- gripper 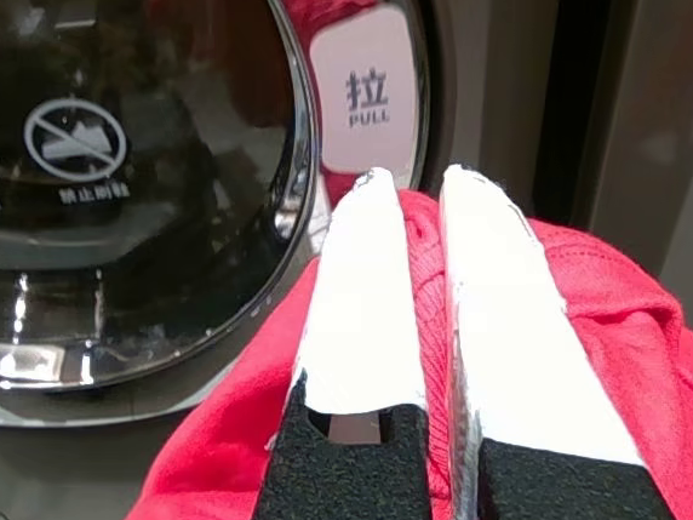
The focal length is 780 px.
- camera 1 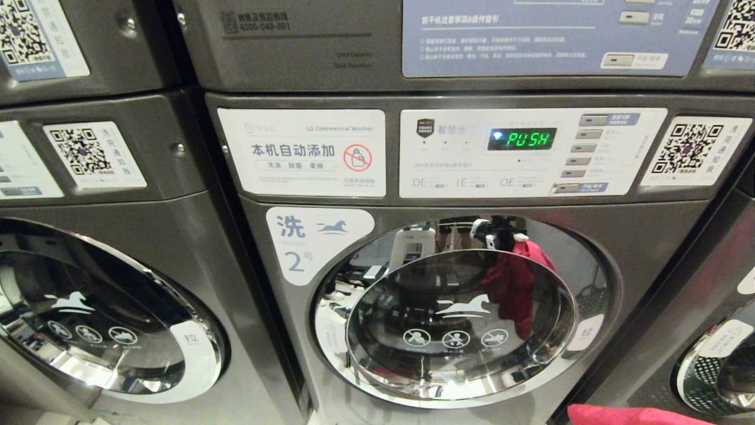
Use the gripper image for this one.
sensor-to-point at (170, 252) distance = 517 millimetres
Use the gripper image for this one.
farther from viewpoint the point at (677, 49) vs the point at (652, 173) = The point at (652, 173)
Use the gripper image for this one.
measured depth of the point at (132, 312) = 557 millimetres
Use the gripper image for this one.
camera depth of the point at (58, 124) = 433 millimetres
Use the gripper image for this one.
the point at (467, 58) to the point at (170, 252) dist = 231 millimetres
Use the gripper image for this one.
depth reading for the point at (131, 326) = 562 millimetres
